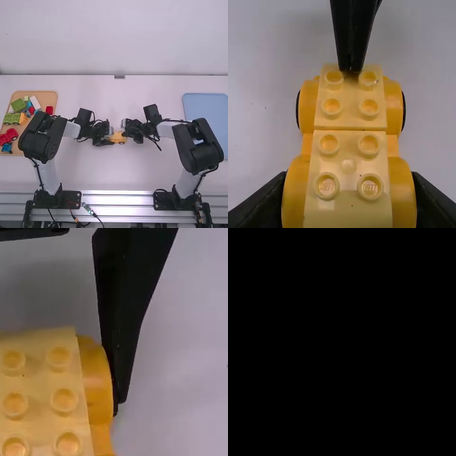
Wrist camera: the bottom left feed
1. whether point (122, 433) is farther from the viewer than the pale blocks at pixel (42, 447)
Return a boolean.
true
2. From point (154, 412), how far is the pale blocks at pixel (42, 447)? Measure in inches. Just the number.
2.6
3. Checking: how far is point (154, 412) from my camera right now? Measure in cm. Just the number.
16.0
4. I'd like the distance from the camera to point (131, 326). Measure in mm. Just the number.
129
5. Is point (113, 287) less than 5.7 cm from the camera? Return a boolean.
false
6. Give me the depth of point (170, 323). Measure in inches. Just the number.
7.4
